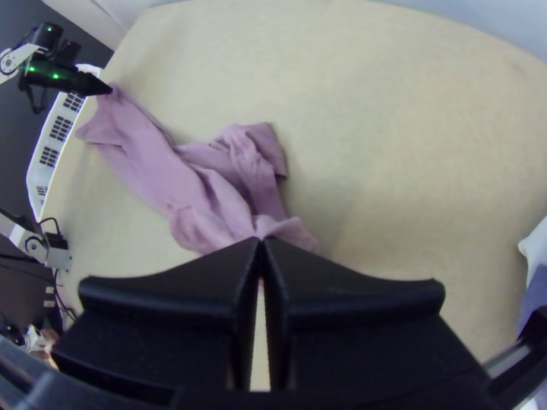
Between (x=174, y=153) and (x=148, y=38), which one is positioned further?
(x=148, y=38)

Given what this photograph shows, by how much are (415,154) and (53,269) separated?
30.83 inches

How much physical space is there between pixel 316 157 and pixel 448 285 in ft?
0.631

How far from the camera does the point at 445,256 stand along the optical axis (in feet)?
0.671

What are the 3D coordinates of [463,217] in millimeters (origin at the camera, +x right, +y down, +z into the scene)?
(182, 18, 202)

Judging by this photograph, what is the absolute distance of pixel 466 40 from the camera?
0.211 metres

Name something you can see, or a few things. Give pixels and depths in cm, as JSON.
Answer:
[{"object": "cloth", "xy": [203, 197], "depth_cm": 28.6}]

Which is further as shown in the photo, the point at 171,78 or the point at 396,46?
the point at 171,78

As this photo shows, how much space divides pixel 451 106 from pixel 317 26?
214mm

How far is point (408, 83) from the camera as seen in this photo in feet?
0.792

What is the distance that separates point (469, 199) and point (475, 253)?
2.11 inches

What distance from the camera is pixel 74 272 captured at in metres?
0.440

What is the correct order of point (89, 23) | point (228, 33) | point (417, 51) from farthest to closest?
1. point (89, 23)
2. point (228, 33)
3. point (417, 51)

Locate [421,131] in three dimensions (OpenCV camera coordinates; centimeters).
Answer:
(15.4, -7.1, 23.1)

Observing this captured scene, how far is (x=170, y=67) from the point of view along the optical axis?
1.351ft

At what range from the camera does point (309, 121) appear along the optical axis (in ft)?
0.928

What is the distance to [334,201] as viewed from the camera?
258mm

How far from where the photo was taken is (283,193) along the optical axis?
10.90 inches
